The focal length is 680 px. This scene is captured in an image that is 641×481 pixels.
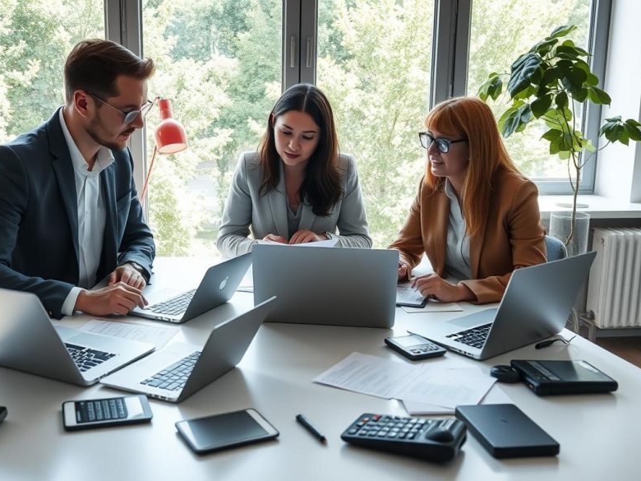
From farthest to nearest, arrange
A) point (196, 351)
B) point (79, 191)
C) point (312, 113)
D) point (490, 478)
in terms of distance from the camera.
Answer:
point (312, 113), point (79, 191), point (196, 351), point (490, 478)

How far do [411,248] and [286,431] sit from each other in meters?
1.35

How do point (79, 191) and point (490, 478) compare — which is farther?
point (79, 191)

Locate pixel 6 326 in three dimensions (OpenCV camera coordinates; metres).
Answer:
(-0.58, 0.16, 1.23)

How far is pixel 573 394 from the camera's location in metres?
1.32

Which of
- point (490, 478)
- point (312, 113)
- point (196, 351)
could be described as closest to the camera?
point (490, 478)

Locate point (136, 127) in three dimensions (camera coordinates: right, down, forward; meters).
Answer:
(-0.56, -0.34, 2.03)

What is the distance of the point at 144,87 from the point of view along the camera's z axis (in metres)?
2.01

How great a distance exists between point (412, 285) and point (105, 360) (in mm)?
971

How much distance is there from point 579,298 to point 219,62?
7.29 feet

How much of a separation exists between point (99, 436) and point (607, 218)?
308cm

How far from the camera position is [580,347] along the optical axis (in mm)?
1594

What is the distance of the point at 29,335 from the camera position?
1.21m

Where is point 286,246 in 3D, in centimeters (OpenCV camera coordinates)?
(-8, 1, 159)

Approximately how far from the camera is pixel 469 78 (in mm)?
3599

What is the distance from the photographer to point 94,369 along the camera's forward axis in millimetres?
1337

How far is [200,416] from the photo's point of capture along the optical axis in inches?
46.3

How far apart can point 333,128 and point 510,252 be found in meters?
0.81

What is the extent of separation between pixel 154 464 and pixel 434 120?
1531 mm

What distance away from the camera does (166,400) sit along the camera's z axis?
1227 millimetres

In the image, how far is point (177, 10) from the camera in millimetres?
3317

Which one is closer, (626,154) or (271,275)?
(271,275)

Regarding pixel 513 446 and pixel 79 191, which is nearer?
pixel 513 446
